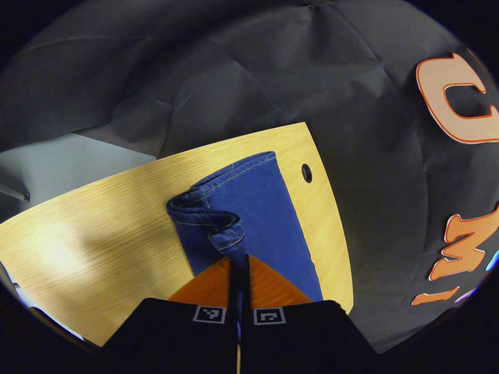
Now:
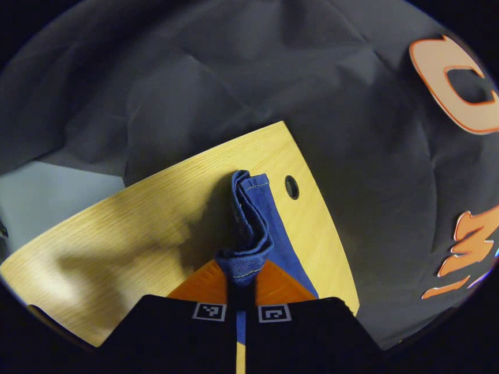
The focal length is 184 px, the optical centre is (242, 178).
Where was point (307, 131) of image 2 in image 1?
[322, 131]
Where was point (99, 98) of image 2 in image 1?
[155, 85]
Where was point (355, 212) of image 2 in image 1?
[357, 203]
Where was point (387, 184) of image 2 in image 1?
[384, 178]
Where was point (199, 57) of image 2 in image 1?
[244, 65]
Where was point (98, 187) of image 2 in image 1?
[128, 164]
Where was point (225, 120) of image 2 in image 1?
[258, 117]
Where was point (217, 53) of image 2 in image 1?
[258, 64]
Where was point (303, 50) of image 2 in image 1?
[324, 67]
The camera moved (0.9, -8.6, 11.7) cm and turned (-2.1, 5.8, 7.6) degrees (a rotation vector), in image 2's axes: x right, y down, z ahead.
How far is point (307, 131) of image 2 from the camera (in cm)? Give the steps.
Match in image 1: (322, 131)
Lens distortion: too large to triangulate
Depth by eye: about 44.5 cm
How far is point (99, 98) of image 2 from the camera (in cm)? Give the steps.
Match in image 1: (155, 85)
Lens distortion: too large to triangulate
Depth by eye: about 38.4 cm
